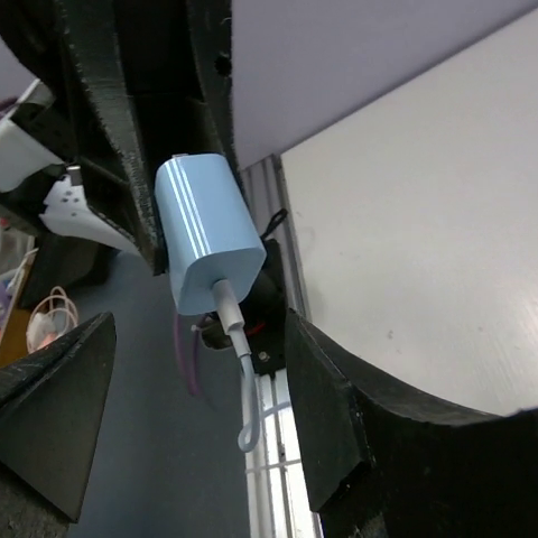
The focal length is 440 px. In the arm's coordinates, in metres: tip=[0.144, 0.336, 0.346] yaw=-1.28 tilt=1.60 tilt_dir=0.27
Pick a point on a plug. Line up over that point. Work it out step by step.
Plug: pixel (203, 230)
Going straight down, the gripper lands at: (454, 515)
Gap right in the image: about 0.017 m (measured in the arm's xy plane; from this camera angle, the point appears left of the landing spot)
Gap up in the image: about 0.016 m
Image right, in the arm's axes = (cos(yaw), sin(yaw)) = (cos(-1.28), sin(-1.28)) = (0.287, -0.958)
Image up, in the arm's axes = (-sin(yaw), cos(yaw)) = (0.958, 0.287)
Move = gap right * image right + gap up * image up = 0.017 * (0.287, -0.958) + 0.016 * (0.958, 0.287) = (0.020, -0.012) m
Target = tip + move = (0.144, 0.336) + (0.020, -0.012) = (0.164, 0.324) m
Distance to move = sqrt(0.020^2 + (-0.012)^2) = 0.023 m
Lined up already (within 0.02 m)? 0.023 >= 0.02, so no
